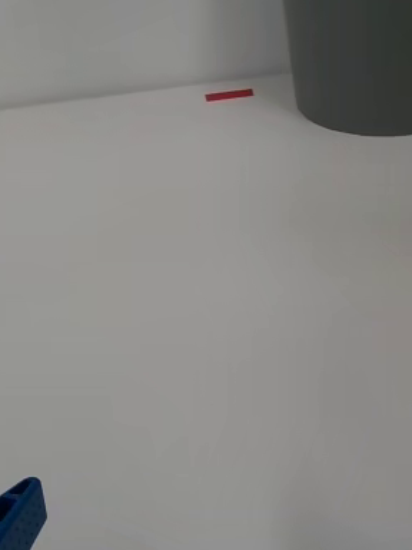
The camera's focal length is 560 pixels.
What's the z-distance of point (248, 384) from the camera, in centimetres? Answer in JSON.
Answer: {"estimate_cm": 24.9}
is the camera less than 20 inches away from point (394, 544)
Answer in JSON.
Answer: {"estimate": true}
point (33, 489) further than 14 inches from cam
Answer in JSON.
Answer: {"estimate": false}
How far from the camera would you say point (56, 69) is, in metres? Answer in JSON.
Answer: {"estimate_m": 0.583}
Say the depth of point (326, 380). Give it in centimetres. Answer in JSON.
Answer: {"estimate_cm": 24.4}
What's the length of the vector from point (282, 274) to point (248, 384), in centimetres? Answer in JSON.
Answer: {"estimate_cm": 8.7}
